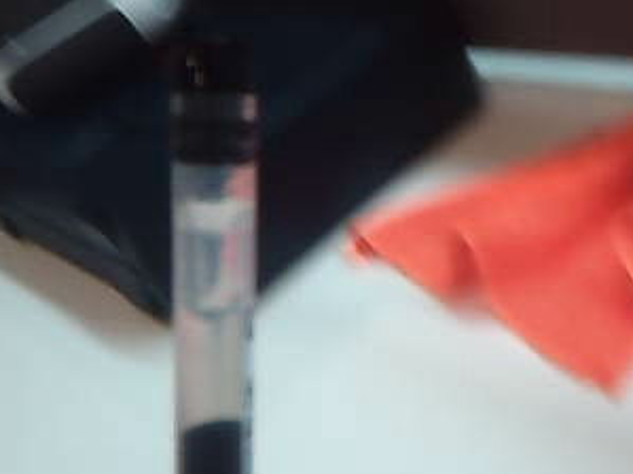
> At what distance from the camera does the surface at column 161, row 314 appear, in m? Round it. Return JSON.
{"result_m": 0.59}
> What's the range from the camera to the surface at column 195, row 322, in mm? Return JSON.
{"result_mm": 91}
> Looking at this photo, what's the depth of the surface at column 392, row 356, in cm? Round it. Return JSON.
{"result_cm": 49}
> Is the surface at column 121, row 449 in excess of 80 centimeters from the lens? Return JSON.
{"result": false}
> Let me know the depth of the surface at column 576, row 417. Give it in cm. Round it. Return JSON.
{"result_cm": 41}
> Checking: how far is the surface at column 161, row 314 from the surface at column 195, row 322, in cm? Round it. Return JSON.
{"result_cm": 51}
